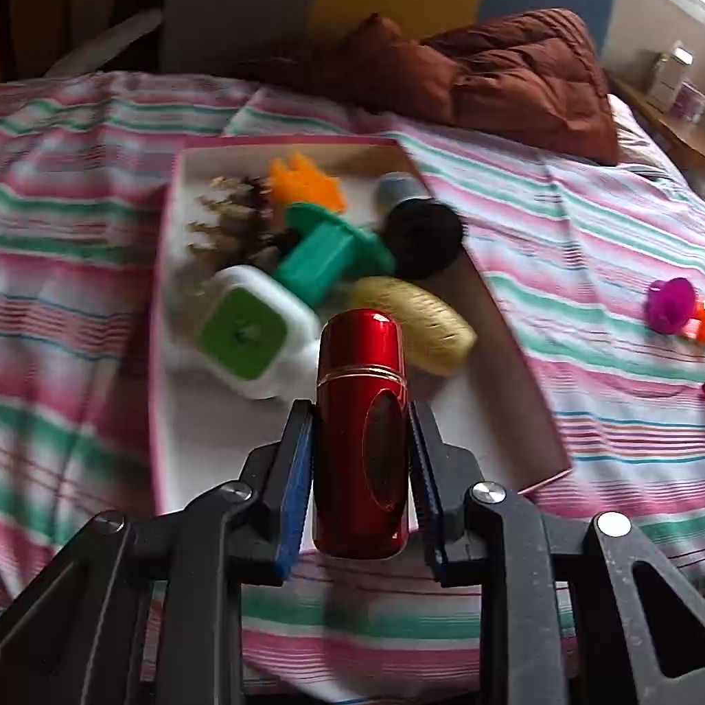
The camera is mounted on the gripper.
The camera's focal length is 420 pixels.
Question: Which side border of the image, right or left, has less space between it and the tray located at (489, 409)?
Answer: Right

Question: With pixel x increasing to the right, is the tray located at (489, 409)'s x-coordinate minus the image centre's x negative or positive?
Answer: Positive

